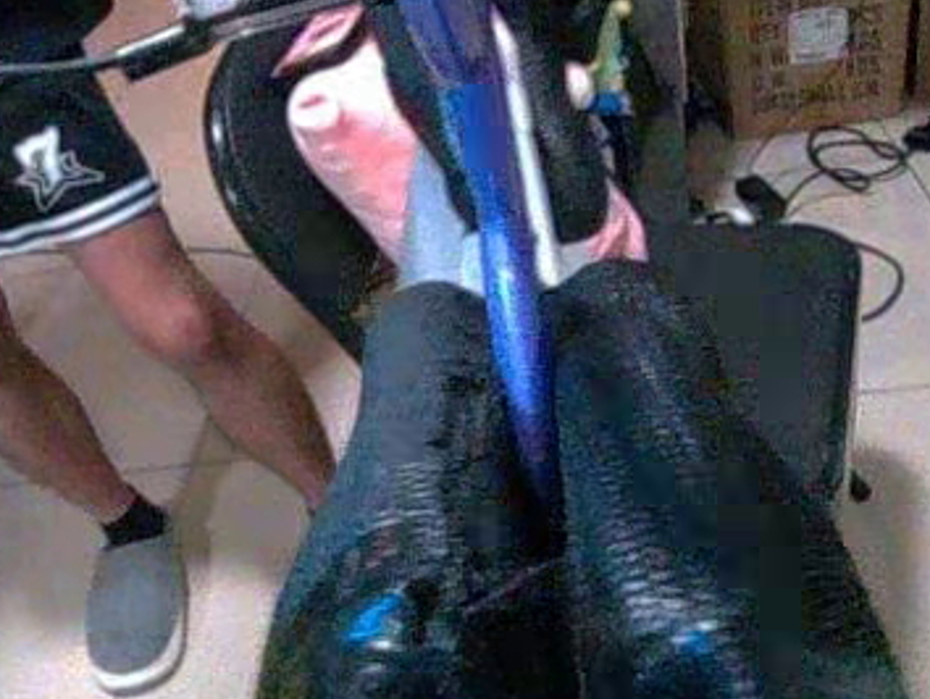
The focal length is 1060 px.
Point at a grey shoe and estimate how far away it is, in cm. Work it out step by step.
Position in the image: (137, 597)
Opposite edges: (137, 542), (137, 692)
Size in pixels = 692 − 542 = 150 px
Actual size ≈ 16.9 cm
Depth = focal length × actual size / size in pixels = 1060 × 16.9 / 150 = 119.4 cm
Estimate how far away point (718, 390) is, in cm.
7.5
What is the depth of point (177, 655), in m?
1.137
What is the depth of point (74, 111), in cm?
92.1
